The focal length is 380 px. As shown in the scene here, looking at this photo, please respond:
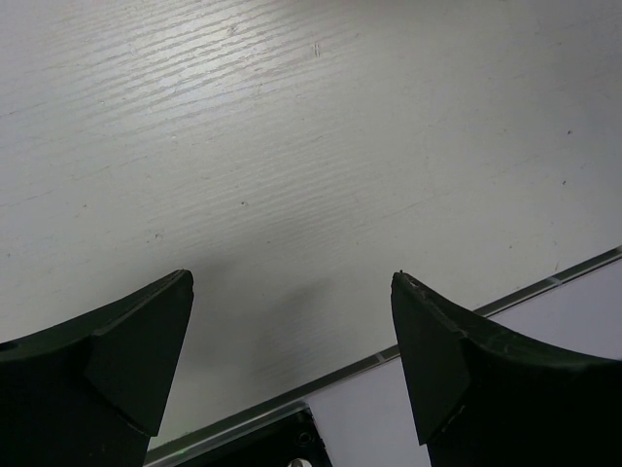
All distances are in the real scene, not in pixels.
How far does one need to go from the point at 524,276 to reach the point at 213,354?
0.233 m

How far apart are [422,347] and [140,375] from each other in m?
0.079

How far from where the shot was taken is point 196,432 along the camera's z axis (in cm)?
25.8

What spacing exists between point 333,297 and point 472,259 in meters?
0.105

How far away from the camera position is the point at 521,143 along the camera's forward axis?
26.0 centimetres

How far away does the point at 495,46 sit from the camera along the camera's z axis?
241 mm

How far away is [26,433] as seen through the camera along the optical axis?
0.065 metres

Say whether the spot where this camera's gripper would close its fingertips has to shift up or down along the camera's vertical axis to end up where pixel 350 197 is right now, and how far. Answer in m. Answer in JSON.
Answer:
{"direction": "up", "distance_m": 0.042}

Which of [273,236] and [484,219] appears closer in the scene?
[273,236]

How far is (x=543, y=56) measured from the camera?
0.249m

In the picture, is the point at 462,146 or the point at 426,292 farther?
the point at 462,146

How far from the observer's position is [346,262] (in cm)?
25.3

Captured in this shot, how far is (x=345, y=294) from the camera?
258 millimetres

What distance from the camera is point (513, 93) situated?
9.87 inches

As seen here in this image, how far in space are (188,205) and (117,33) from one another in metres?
0.097

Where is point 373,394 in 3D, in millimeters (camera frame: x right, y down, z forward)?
(51, 115, 278)

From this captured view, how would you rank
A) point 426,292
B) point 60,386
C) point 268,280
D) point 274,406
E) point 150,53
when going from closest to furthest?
point 60,386 < point 426,292 < point 150,53 < point 268,280 < point 274,406

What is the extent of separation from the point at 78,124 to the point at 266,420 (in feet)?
0.727

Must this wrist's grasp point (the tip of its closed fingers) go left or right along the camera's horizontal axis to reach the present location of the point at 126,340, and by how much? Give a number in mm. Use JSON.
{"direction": "left", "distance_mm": 40}

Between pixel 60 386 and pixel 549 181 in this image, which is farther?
pixel 549 181

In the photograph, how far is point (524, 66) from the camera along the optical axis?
0.813 feet

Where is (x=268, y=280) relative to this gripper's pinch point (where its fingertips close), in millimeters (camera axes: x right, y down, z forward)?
(-17, 11, 95)

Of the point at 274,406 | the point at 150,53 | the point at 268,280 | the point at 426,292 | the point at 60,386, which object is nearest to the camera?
the point at 60,386

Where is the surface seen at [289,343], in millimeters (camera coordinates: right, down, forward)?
(-10, 72, 257)

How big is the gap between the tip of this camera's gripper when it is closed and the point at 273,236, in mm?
92

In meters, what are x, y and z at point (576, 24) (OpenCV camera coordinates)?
(0.180, -0.140, 0.249)

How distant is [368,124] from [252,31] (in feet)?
0.281
